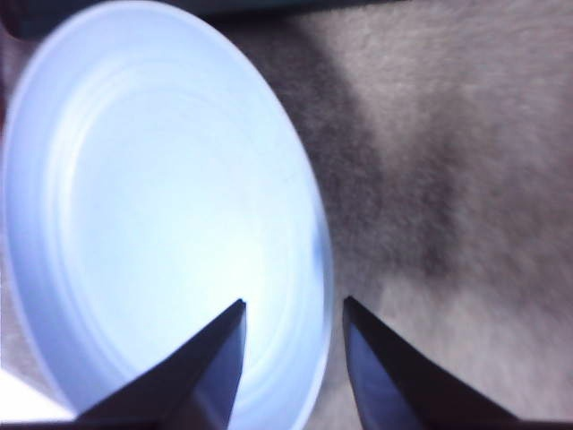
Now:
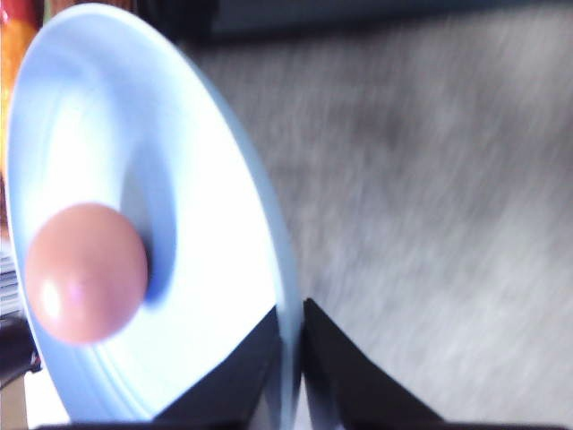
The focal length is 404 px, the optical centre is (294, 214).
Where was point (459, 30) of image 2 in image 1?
[328, 15]
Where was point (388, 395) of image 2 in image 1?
on the gripper
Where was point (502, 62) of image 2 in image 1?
[372, 50]
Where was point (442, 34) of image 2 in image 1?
[311, 20]
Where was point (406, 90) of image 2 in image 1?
[279, 83]
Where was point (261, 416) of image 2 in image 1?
on the gripper
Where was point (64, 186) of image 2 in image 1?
out of view
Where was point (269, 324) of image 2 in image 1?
on the gripper
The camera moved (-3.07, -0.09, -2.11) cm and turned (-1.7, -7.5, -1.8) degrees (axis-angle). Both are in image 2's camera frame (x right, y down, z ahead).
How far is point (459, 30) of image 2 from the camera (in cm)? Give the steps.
Same point in image 1: (328, 15)
Lens distortion: small
With the camera's turn undone = (328, 15) rotated by (1.7, 7.5, 1.8) degrees = (390, -2)
Parallax in x = 390 - 459 = -69 px
Pixels from centre = 390 - 294 = 96 px
Depth = (focal length * move right - pixels from centre * move ahead) / parallax = (404 * (-3.07) - 96 * (-2.11)) / (-69) = (-1240.28 - (-202.56)) / (-69) = -1037.72 / (-69) = 15.0 cm
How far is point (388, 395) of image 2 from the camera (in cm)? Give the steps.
Same point in image 1: it moves with the camera, so can't triangulate
Depth by eye: about 7.2 cm
